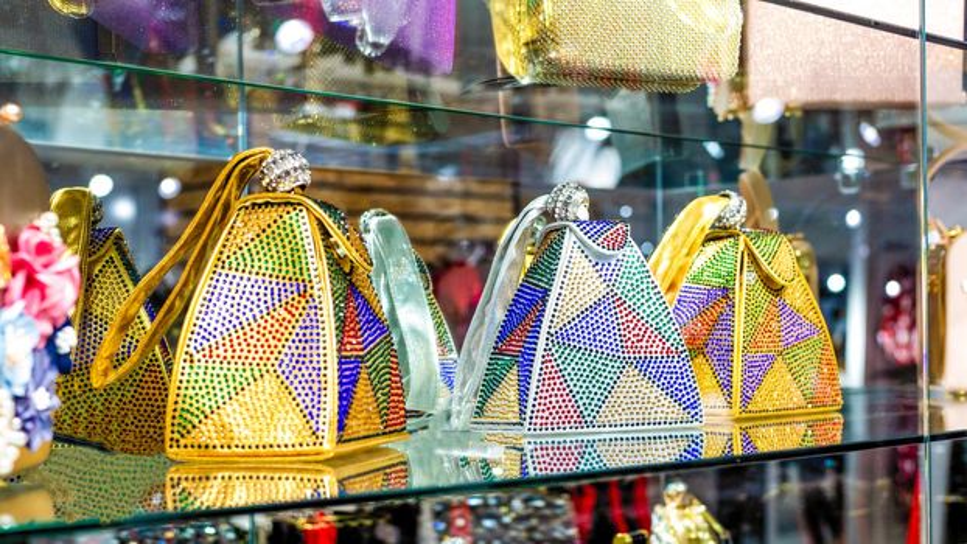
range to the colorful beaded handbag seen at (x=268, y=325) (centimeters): 131
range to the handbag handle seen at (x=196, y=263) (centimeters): 137
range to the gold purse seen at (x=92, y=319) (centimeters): 139
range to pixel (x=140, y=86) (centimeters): 153
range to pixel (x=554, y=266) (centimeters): 147
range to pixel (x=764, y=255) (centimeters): 165
